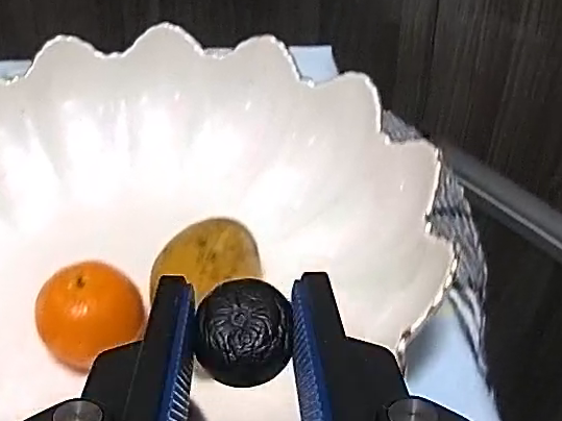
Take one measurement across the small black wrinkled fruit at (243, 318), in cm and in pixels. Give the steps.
True size ≈ 2.1 cm
Edges: (243, 278), (243, 387)
Apparent size = 387 - 278 = 109 px
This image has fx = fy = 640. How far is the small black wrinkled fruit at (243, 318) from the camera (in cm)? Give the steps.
Distance from the camera = focal length · true size / apparent size = 640 · 2.1 / 109 = 12.3 cm
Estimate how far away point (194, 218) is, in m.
0.338
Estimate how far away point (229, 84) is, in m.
0.356
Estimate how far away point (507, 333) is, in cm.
46.6
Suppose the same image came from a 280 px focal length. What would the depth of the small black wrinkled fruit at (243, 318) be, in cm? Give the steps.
Distance from the camera = focal length · true size / apparent size = 280 · 2.1 / 109 = 5.4 cm
